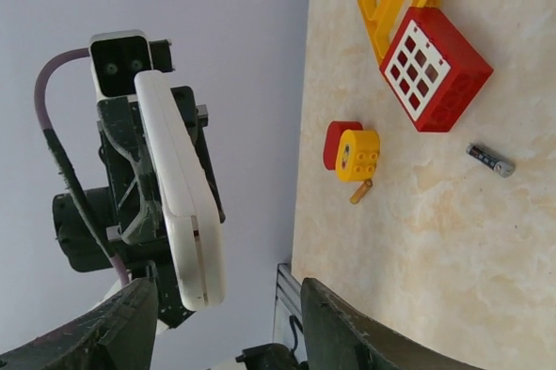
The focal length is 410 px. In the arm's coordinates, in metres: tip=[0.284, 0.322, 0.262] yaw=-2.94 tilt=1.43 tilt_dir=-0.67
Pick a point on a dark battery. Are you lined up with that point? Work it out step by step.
Dark battery: pixel (479, 152)
Where the gripper would land if lowered straight down: (226, 284)
Offset right in the image ≈ -0.127 m, after correcting for the viewing angle (in raw pixels, the point is right of the landing spot)
Offset up in the image ≈ 0.080 m
Image right, in the arm's axes = (cos(yaw), sin(yaw)) = (cos(-2.94), sin(-2.94)) = (-0.980, -0.200)
Image up, in the arm's axes = (-sin(yaw), cos(yaw)) = (0.200, -0.980)
Move = offset right × image right + offset up × image up = -0.127 × (-0.980, -0.200) + 0.080 × (0.200, -0.980) = (0.140, -0.053) m
Target = tip + move = (0.284, 0.322) + (0.140, -0.053) = (0.424, 0.269) m
Length of the move = √(0.140² + (-0.053)²) = 0.150 m
Lined up (within 0.02 m)? 0.150 ≥ 0.02, so no
